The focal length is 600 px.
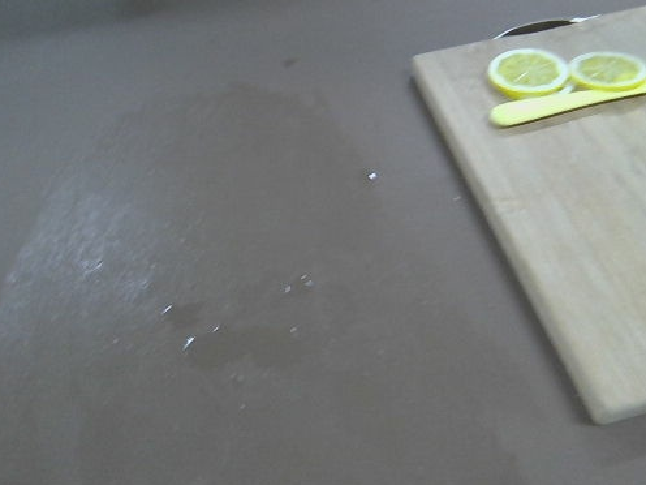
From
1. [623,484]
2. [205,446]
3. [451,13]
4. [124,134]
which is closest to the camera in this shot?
[623,484]

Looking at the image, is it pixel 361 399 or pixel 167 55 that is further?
pixel 167 55

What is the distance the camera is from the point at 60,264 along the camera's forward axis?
0.42 meters

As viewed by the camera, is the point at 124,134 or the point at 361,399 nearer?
the point at 361,399

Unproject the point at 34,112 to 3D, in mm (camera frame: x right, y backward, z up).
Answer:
(-256, -543, 115)

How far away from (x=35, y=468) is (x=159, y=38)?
428mm

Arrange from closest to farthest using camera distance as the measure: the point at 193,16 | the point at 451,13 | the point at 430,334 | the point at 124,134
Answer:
the point at 430,334 < the point at 124,134 < the point at 451,13 < the point at 193,16

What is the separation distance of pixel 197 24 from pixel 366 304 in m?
0.39

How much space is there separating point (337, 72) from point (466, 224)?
0.21 meters

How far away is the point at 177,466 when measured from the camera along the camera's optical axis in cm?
31.6

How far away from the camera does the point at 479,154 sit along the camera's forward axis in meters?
0.42

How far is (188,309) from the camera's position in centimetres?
38.1

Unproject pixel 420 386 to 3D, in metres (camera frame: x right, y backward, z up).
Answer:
(0.053, -0.328, -0.079)

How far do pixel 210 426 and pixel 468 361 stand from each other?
0.477ft

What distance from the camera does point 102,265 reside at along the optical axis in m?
0.41

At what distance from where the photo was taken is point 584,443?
0.30m

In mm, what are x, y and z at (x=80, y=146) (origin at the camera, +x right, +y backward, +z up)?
(-200, -504, 79)

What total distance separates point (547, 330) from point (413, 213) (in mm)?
120

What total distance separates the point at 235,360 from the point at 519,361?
0.16 metres

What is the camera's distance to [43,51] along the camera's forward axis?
24.13 inches

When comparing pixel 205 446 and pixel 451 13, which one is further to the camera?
pixel 451 13

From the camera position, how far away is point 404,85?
19.95 inches

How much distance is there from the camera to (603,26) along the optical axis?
1.641ft
